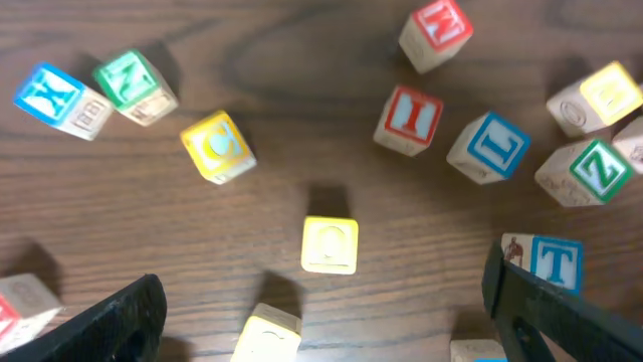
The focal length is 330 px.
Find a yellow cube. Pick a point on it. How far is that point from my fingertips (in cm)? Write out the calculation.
Where the fingertips would meet: pixel (317, 299), depth: about 9.5 cm
Yellow cube: pixel (329, 247), depth: about 18.0 cm
Forward = object depth - fingertip depth = 18.0 - 9.5 = 8.5 cm
Right of the fingertips: about 0.6 cm
Down from the fingertips: about 0.3 cm
Total distance = sqrt(forward^2 + right^2 + down^2) = sqrt(8.5^2 + 0.6^2 + 0.3^2) = 8.5 cm
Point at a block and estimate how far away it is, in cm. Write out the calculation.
Pixel: (489, 147)
Edge pixels: (470, 177), (507, 122)
Size in pixels = sqrt((507 - 470)^2 + (177 - 122)^2) = 66 px
Real size: about 4.0 cm
Distance from the camera = focal length * real size / size in pixels = 330 * 4.0 / 66 = 20.0 cm
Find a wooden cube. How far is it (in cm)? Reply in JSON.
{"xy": [438, 29], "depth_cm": 20.0}
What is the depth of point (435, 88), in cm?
22.7
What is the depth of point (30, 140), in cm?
21.3
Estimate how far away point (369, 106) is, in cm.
22.3
